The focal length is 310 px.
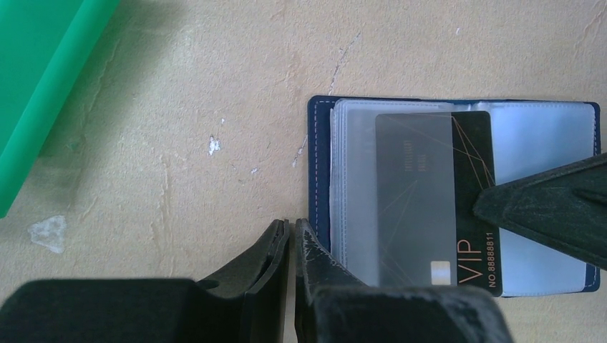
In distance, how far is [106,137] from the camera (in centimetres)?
14.2

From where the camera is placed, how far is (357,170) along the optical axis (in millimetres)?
143

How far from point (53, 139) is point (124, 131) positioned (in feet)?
0.103

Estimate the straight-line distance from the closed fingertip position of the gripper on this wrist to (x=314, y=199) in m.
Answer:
0.017

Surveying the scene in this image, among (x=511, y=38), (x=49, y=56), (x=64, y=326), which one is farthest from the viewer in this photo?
(x=511, y=38)

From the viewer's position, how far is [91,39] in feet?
0.380

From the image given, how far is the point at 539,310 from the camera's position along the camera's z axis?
0.170 metres

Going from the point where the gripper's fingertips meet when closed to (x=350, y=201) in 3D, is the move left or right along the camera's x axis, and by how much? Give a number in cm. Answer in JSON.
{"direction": "right", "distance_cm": 2.7}

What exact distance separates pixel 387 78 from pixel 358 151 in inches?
1.74

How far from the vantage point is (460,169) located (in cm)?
14.6

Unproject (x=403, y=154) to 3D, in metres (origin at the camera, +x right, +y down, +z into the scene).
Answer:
(0.045, -0.009, 0.145)

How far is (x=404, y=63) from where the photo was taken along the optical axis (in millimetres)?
158

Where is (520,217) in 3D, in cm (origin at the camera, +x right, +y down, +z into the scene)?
(8.8, 1.8, 12.6)

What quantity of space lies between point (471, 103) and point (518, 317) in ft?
0.397

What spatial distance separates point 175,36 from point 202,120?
0.042 m

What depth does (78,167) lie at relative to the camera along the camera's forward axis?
141 millimetres

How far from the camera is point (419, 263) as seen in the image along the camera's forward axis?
0.145 metres

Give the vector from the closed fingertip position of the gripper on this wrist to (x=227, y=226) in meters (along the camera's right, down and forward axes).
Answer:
(-0.032, 0.001, 0.002)

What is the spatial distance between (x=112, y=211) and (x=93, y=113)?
0.046 meters

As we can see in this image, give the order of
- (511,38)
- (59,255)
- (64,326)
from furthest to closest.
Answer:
(511,38), (59,255), (64,326)

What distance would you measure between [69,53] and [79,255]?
90 millimetres

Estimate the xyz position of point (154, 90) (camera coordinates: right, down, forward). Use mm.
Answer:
(-73, -40, 144)

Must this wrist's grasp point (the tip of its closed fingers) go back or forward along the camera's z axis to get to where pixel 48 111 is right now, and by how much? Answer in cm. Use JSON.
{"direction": "back", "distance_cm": 3.6}

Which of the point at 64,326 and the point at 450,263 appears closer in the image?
the point at 64,326

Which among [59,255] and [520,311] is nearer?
[59,255]

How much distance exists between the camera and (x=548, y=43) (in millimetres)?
166

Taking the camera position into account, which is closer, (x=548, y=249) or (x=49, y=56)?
(x=49, y=56)
